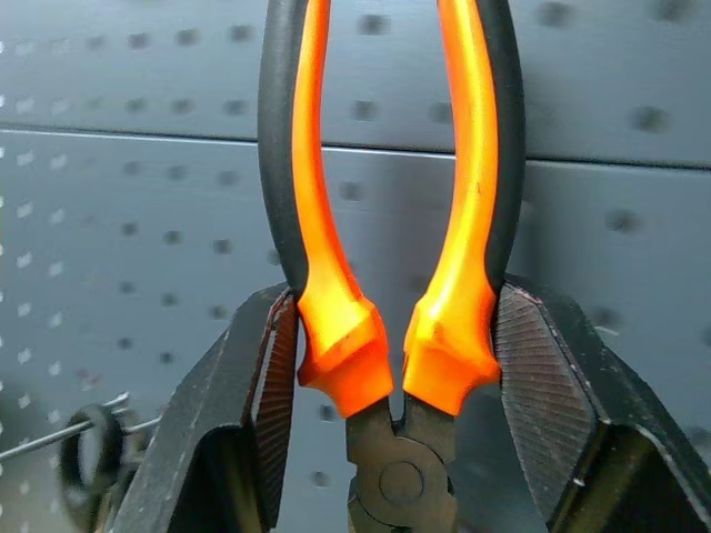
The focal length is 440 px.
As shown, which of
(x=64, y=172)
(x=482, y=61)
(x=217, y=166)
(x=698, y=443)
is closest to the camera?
(x=482, y=61)

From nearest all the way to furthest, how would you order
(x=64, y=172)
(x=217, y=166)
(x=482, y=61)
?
(x=482, y=61), (x=217, y=166), (x=64, y=172)

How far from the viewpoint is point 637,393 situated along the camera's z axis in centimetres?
6.1

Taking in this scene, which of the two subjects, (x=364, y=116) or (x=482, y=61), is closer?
(x=482, y=61)

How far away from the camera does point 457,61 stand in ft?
0.26

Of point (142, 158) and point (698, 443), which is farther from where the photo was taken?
point (142, 158)

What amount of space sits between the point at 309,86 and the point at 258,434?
59mm

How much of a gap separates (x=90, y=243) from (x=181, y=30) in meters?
0.10

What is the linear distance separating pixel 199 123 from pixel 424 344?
12.9 centimetres

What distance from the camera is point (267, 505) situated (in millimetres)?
67

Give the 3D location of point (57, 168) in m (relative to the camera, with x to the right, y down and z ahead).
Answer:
(-0.134, -0.044, 0.199)

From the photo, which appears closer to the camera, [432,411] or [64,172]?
[432,411]

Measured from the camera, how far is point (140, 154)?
0.18 m

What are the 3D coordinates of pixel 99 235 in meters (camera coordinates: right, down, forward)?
(-0.110, -0.012, 0.191)

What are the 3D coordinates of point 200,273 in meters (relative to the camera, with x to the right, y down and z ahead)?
(-0.058, 0.004, 0.170)

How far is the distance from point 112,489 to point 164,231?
10.1 cm

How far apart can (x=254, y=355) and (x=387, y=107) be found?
0.321ft

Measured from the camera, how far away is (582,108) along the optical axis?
0.12 m

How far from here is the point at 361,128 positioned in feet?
0.46

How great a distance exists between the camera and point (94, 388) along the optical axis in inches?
7.98

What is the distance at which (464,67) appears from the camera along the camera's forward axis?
0.08 m

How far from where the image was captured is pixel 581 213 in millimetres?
120
